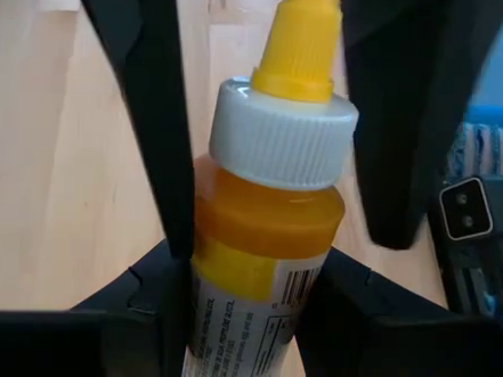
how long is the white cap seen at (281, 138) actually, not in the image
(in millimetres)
around 25 millimetres
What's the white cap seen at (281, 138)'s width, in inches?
Roughly 0.6 inches.
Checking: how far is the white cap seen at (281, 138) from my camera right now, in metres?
About 0.062 metres from the camera.
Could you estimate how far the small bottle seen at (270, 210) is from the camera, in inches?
2.6 inches from the camera.
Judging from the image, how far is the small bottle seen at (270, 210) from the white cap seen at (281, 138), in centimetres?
It comes to 1.3 centimetres.
